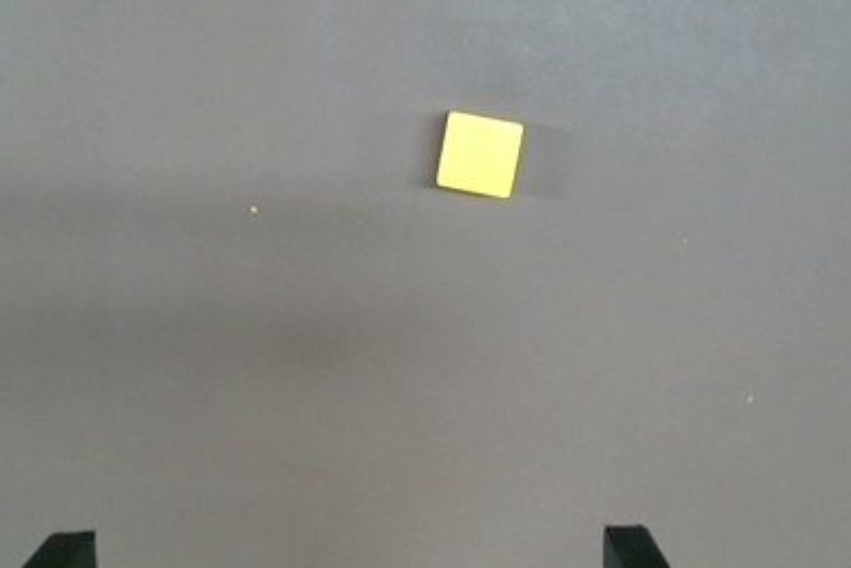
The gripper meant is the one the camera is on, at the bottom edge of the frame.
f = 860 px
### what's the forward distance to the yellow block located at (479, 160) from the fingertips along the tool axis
41 cm

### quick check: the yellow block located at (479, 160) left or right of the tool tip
right

